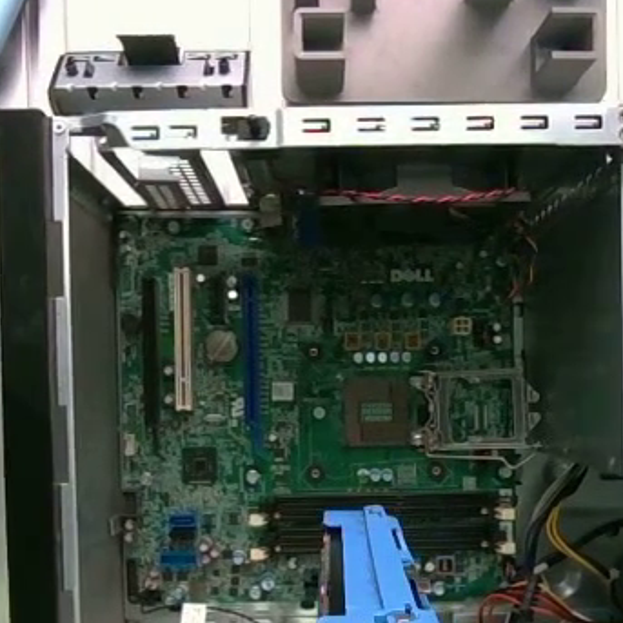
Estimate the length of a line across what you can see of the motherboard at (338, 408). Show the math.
Real size ≈ 24.6 cm
Endpoints: (122, 412), (527, 406)
Apparent size = sqrt((527 - 122)^2 + (412 - 406)^2) = 405 px
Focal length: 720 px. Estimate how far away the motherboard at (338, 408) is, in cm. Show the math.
Depth = focal length * real size / apparent size = 720 * 24.6 / 405 = 43.7 cm
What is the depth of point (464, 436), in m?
0.445
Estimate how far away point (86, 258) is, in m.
0.384
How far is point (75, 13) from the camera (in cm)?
45.7
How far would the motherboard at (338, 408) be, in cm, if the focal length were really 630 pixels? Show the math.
Depth = focal length * real size / apparent size = 630 * 24.6 / 405 = 38.3 cm
